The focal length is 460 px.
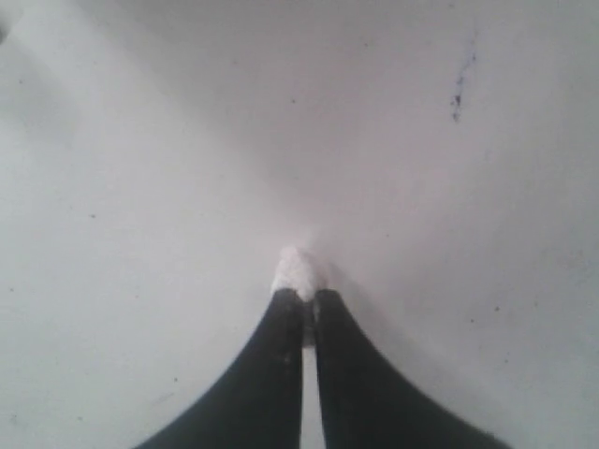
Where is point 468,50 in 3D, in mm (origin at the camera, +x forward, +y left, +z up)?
(116, -42, 39)

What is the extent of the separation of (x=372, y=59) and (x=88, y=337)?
11.4 cm

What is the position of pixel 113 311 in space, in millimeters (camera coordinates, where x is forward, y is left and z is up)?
(136, 54, -31)

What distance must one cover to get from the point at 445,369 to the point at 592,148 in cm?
7.1

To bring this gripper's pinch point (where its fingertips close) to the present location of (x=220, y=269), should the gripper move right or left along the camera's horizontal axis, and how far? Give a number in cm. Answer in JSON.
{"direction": "left", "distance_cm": 2.4}

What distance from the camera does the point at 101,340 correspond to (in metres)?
0.14

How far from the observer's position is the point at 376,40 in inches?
4.59

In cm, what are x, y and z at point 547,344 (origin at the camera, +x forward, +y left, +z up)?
(13.0, -6.9, -3.9)

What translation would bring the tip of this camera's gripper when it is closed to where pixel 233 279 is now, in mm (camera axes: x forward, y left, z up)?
(12, 20, 13)

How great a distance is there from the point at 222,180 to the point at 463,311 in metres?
0.08

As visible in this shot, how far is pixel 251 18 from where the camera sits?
0.12m

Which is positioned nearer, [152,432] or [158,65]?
[158,65]

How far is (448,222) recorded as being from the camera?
0.12 metres

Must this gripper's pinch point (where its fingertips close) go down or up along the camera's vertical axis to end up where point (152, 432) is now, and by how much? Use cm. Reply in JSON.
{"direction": "down", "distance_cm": 3.7}

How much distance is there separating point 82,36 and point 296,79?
0.06 m

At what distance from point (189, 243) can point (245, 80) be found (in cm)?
4.8

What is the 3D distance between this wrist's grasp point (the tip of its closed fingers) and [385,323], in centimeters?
2.6

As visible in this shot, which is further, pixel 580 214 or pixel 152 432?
pixel 152 432

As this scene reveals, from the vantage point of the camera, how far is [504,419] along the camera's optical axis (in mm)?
135

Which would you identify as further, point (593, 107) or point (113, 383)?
point (113, 383)

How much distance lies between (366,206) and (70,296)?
90mm

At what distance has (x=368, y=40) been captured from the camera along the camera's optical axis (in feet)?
0.38

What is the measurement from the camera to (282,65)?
0.391ft

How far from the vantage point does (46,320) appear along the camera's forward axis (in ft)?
0.45

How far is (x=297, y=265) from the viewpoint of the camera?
128mm
